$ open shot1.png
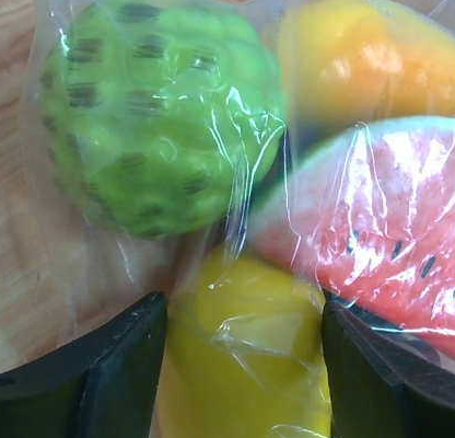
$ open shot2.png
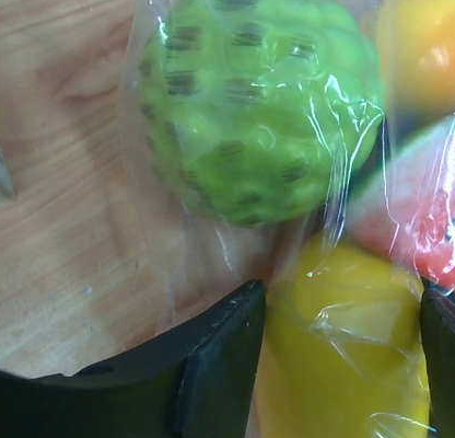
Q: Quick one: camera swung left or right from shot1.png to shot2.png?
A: left
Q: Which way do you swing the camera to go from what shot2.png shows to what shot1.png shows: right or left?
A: right
